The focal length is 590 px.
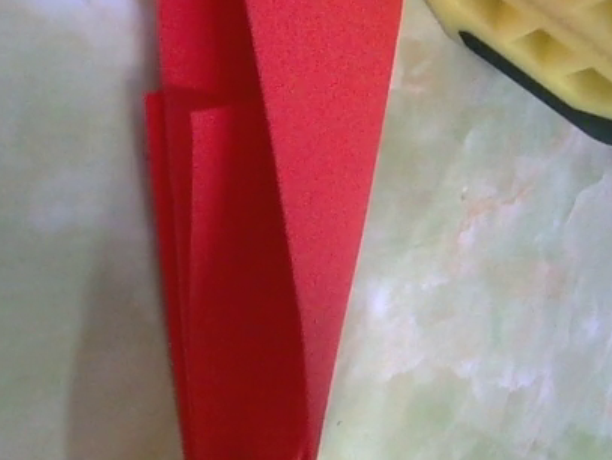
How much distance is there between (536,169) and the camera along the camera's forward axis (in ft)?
0.49

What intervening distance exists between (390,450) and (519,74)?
3.06 inches

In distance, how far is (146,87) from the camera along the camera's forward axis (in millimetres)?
70

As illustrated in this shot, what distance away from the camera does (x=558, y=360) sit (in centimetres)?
18.3

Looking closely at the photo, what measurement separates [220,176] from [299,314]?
0.078ft

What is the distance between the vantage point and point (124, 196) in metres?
0.07

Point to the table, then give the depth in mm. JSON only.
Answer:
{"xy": [530, 293], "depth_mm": 159}

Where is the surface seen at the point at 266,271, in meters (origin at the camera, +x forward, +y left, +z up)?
(0.082, 0.005, -0.006)

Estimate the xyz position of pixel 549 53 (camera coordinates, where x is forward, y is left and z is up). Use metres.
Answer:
(0.100, -0.040, 0.029)

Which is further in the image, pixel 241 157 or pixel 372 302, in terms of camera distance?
pixel 372 302

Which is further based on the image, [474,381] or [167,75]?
[474,381]

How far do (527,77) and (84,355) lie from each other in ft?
0.29

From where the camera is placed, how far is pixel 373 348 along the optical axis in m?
0.11

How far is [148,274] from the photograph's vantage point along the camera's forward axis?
2.89 inches

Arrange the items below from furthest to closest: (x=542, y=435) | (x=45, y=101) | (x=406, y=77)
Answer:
1. (x=542, y=435)
2. (x=406, y=77)
3. (x=45, y=101)

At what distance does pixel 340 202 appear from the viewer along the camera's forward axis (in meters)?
0.09

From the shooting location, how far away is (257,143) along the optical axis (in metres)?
0.08

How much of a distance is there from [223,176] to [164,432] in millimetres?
36
